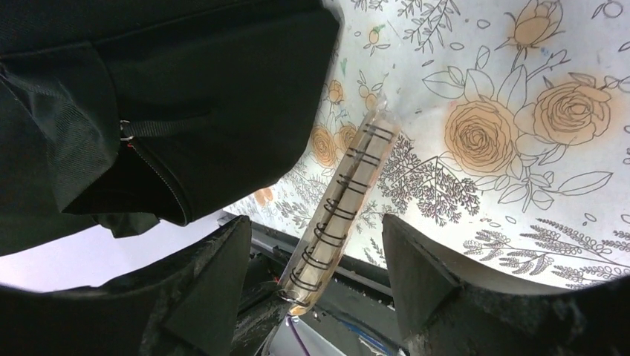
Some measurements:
I need to move sideways to line up with the bag at (160, 93), and the move is eighty-one millimetres left.
Measured along the approach axis, the fingertips are short of the bag at (160, 93) by sixty millimetres.
Measured sideways from the fingers, the position of the spiral-bound notebook is one millimetre right.
